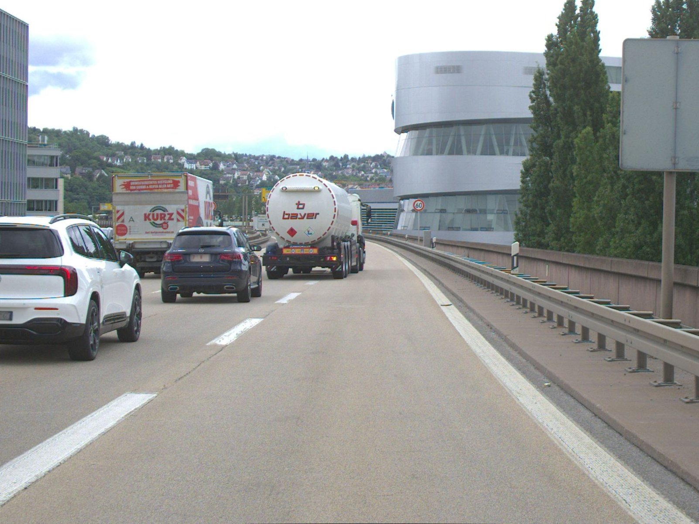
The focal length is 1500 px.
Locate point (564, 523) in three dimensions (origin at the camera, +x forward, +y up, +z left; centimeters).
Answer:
(799, -139, -115)

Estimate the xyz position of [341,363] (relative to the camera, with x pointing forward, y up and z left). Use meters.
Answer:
(17.32, -1.17, 0.09)

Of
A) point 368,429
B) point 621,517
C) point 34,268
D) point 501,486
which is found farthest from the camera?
point 34,268

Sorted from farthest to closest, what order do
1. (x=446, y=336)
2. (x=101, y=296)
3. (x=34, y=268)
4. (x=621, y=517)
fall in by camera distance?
(x=446, y=336) → (x=101, y=296) → (x=34, y=268) → (x=621, y=517)

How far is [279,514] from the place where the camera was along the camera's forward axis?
26.6 feet

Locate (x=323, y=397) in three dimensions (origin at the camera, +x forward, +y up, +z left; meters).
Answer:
(13.83, -1.24, 0.24)

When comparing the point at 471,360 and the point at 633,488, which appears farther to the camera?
the point at 471,360

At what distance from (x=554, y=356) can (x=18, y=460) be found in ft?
29.6

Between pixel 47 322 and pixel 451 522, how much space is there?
27.8 feet

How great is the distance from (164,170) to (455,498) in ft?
135

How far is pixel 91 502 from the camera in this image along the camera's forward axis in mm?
8384

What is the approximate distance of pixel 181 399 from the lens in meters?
13.6

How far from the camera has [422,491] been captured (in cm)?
891

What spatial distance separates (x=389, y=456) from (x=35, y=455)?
2396 mm

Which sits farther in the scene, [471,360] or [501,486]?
[471,360]

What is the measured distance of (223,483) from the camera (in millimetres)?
9109

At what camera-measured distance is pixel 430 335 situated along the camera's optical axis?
22.0m

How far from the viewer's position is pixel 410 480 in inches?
364

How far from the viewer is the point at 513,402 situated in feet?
44.6

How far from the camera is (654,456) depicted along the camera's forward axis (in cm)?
1044

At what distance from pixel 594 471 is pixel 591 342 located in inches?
381

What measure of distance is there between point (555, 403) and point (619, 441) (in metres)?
2.50

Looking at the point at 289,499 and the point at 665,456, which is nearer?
the point at 289,499
